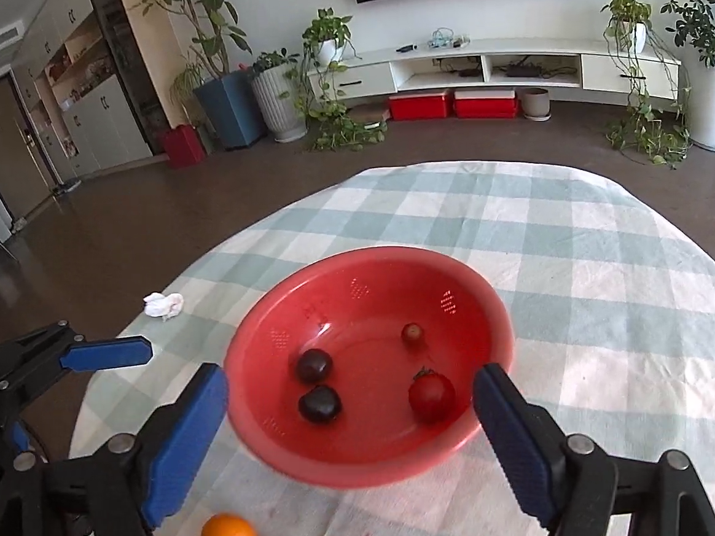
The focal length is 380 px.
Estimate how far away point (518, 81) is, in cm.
158.4
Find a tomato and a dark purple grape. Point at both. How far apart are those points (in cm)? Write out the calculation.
Tomato: pixel (431, 392), depth ≈ 23.4 cm
Dark purple grape: pixel (318, 405), depth ≈ 25.1 cm
Offset in the image plane ≈ 7.7 cm
Depth offset = 25.1 - 23.4 = 1.7 cm
Straight-line distance = √(offset in the image plane² + depth offset²) = √(7.7² + 1.7²) = 7.9 cm
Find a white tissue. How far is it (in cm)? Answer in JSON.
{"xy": [158, 306], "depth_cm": 39.6}
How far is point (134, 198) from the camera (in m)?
2.530
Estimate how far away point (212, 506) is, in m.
0.223
